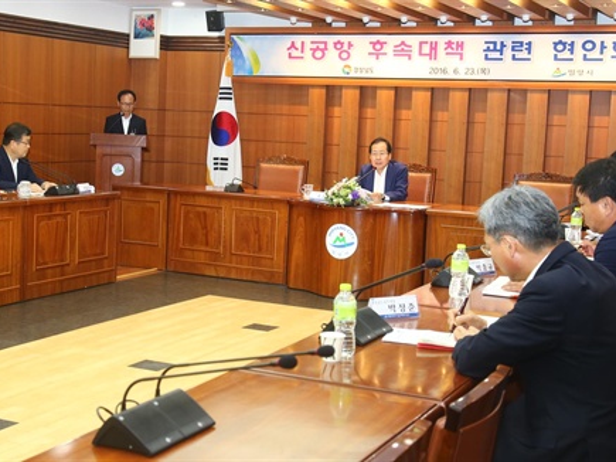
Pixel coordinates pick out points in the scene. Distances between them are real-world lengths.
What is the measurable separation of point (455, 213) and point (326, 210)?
3.31 ft

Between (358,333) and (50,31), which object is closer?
(358,333)

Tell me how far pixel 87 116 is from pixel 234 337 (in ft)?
18.9

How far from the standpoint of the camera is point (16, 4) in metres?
10.4

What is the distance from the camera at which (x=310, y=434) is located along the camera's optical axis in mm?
2462

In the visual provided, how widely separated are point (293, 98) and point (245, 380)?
875 cm

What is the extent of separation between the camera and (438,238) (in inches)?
319

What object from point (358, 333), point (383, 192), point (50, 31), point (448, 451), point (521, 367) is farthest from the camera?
point (50, 31)

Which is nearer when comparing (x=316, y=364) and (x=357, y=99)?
(x=316, y=364)

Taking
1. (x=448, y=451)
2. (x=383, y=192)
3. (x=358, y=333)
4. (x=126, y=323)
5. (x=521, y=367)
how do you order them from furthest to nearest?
(x=383, y=192)
(x=126, y=323)
(x=358, y=333)
(x=521, y=367)
(x=448, y=451)

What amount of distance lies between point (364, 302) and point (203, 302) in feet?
4.16

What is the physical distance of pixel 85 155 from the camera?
38.5ft

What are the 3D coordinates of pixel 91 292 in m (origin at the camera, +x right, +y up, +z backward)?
(-1.73, -0.49, -8.13)

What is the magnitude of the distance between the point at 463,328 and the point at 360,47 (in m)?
7.51

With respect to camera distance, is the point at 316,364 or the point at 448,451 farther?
the point at 316,364

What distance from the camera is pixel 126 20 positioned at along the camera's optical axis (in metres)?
12.1

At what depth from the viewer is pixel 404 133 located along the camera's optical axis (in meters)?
10.9

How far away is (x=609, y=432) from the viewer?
9.09 ft

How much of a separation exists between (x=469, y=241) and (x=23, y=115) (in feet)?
16.9

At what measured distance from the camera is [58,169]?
11283 mm

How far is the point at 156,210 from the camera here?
915cm

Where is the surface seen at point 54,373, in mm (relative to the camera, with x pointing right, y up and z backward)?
(-1392, -782, -5582)

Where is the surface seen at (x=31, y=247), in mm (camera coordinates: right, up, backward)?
(-2074, -122, -7632)
